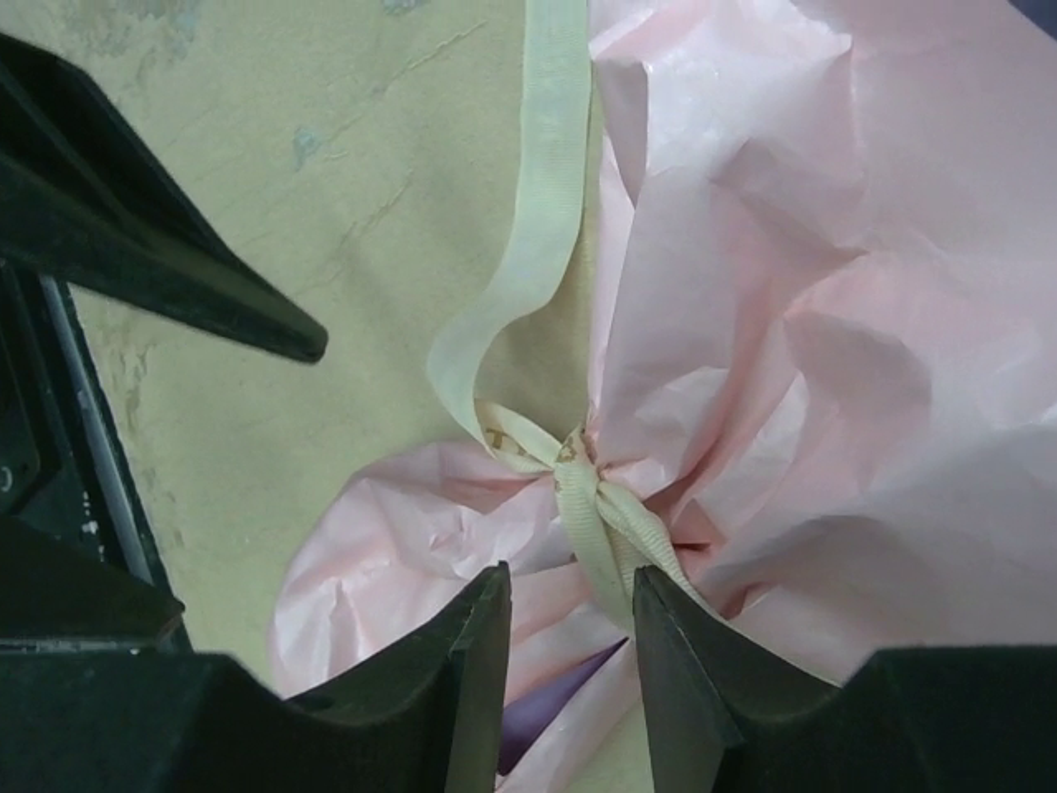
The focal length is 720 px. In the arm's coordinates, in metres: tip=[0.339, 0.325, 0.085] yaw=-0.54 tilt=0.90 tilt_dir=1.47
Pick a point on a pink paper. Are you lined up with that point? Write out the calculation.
Pink paper: pixel (932, 351)
Where the gripper would land if it went straight down: (589, 575)
Error right in the image ≈ 0.069 m
Error up in the image ≈ 0.040 m
Image right, in the arm's axes = (cos(yaw), sin(yaw)) = (cos(-0.54), sin(-0.54)) = (0.858, -0.514)
Image up, in the arm's axes = (-sin(yaw), cos(yaw)) = (0.514, 0.858)
Move = error right × image right + error up × image up = 0.069 × (0.858, -0.514) + 0.040 × (0.514, 0.858) = (0.080, -0.001) m
Target = tip + move = (0.339, 0.325) + (0.080, -0.001) = (0.419, 0.324) m
Distance to move = √(0.080² + (-0.001)²) = 0.080 m
Lined up (within 0.02 m)? 0.080 ≥ 0.02, so no
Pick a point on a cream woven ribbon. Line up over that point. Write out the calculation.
Cream woven ribbon: pixel (615, 532)
Where the gripper would land if it went straight down: (589, 575)
Error right in the image ≈ 0.007 m
Error up in the image ≈ 0.010 m
Image right, in the arm's axes = (cos(yaw), sin(yaw)) = (cos(-0.54), sin(-0.54)) = (0.858, -0.514)
Image up, in the arm's axes = (-sin(yaw), cos(yaw)) = (0.514, 0.858)
Move = error right × image right + error up × image up = 0.007 × (0.858, -0.514) + 0.010 × (0.514, 0.858) = (0.011, 0.005) m
Target = tip + move = (0.339, 0.325) + (0.011, 0.005) = (0.350, 0.330) m
Distance to move = √(0.011² + 0.005²) = 0.012 m
Lined up before moving (within 0.02 m)? 0.012 < 0.02, so yes
